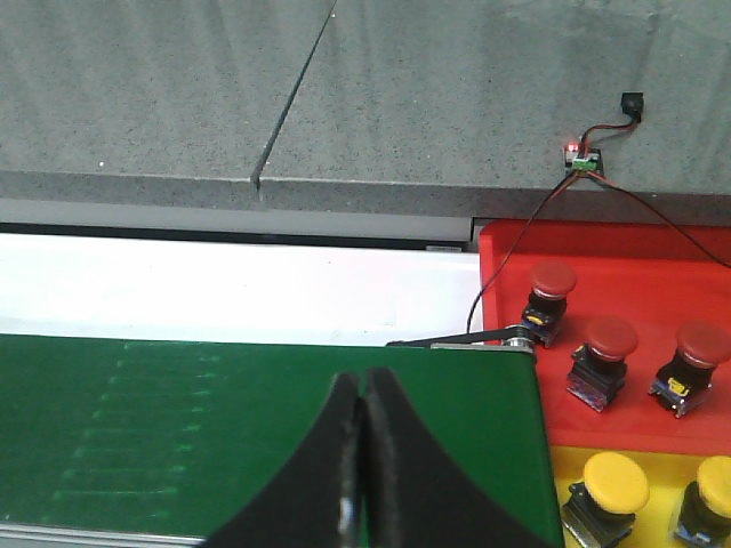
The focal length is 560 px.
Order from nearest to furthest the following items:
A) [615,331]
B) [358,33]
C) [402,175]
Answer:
[615,331] → [402,175] → [358,33]

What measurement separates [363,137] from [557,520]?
416 mm

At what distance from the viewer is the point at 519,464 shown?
363mm

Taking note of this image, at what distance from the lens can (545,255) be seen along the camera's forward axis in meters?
0.599

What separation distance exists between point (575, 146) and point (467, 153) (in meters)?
0.106

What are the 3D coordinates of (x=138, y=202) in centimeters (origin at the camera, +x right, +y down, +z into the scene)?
(-24.1, -6.3, 61.1)

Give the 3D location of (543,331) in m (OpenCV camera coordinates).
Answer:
(0.160, 0.062, 0.498)

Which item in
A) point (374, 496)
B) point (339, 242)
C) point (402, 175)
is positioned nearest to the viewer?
point (374, 496)

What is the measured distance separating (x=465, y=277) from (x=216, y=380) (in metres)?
0.281

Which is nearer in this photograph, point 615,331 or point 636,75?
point 615,331

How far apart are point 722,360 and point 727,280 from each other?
0.192 meters

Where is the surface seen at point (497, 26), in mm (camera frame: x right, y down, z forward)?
(196, -338, 818)

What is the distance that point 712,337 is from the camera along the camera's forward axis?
1.364 feet

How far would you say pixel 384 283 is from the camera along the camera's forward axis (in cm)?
58.7

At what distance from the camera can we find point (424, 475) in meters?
0.076

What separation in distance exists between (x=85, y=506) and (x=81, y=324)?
0.255 metres

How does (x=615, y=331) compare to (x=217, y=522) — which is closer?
(x=217, y=522)

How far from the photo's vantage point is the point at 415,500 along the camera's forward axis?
0.070 metres

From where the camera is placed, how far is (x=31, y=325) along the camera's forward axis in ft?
1.885

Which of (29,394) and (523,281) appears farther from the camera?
(523,281)

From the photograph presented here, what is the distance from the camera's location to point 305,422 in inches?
15.48

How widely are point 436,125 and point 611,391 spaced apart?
0.331 meters

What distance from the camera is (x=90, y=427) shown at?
0.401 meters
